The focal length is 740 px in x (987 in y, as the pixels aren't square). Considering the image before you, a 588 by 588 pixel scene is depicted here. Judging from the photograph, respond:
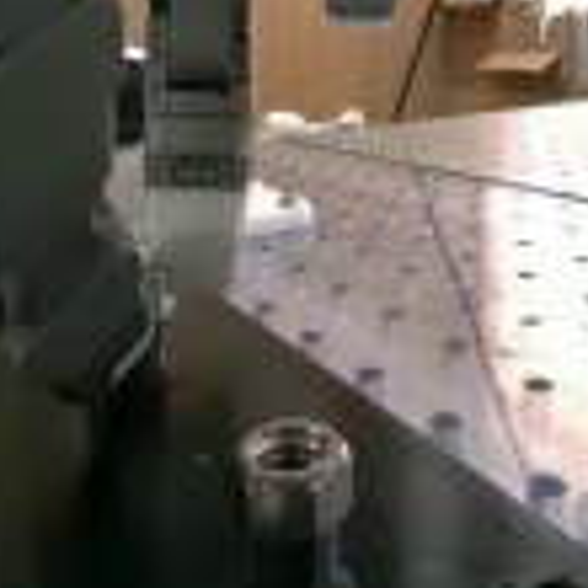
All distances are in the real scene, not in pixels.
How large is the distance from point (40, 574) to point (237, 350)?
6.6 cm

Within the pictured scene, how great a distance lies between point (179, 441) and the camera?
0.402ft

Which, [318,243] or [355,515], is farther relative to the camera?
[318,243]

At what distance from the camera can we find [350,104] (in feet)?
10.20

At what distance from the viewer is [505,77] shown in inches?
122.99

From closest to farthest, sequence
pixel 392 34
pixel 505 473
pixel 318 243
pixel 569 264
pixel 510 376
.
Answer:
pixel 505 473 → pixel 510 376 → pixel 569 264 → pixel 318 243 → pixel 392 34

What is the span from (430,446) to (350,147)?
14.57 inches

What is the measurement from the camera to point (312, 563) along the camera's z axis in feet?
0.27

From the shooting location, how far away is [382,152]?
448 mm

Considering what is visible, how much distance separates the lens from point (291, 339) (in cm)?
18.0

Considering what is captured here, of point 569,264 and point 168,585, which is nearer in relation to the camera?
point 168,585

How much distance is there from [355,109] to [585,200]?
287.6 cm

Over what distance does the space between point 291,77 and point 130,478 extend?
2895mm

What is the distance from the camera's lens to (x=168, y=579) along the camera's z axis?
9.2 centimetres

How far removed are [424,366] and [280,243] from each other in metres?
0.11

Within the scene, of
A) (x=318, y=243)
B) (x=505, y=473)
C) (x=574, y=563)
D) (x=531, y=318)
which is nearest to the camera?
(x=574, y=563)

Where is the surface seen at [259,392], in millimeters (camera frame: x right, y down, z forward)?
(-6, 14, 136)

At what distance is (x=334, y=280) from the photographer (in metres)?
0.22

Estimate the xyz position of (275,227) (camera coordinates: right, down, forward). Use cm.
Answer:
(-0.7, -1.9, 27.3)

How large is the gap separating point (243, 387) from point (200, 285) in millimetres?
54

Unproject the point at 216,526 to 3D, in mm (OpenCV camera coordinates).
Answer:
(-10, 24, 101)

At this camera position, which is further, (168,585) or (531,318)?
(531,318)

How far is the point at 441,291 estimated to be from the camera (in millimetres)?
205
